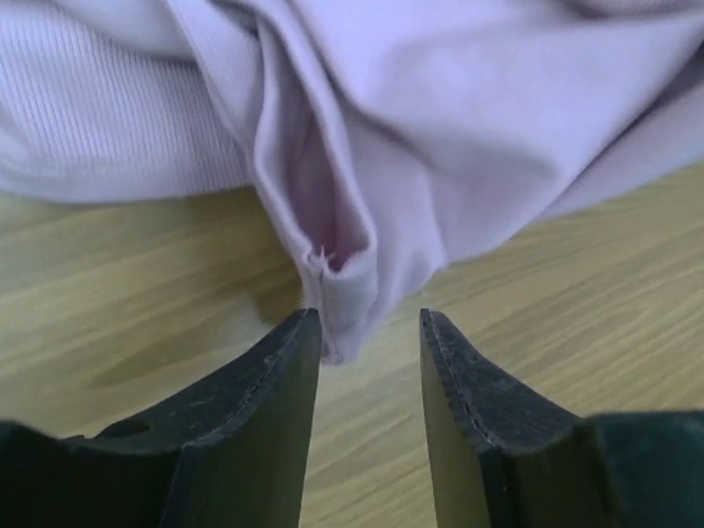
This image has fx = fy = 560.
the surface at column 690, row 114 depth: 16.2 cm
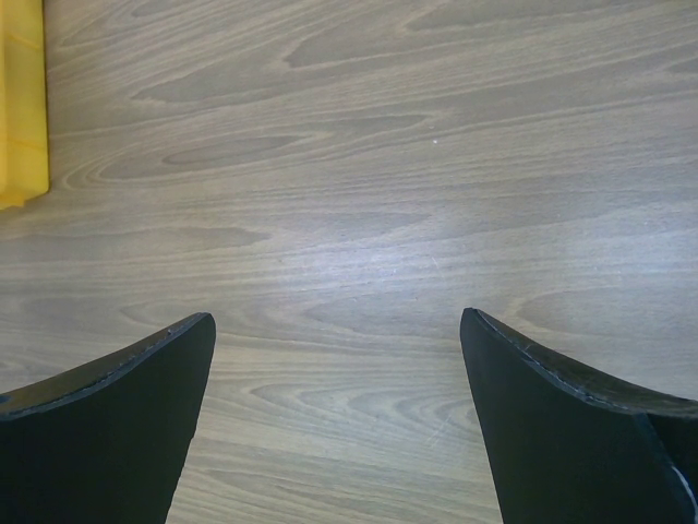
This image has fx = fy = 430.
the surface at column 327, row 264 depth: 33.5 cm
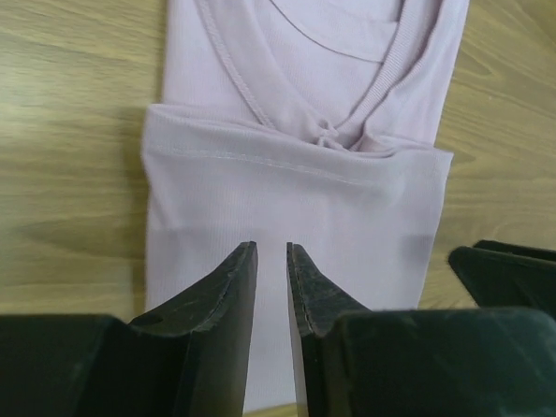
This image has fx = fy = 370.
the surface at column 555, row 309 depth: 16.6 cm
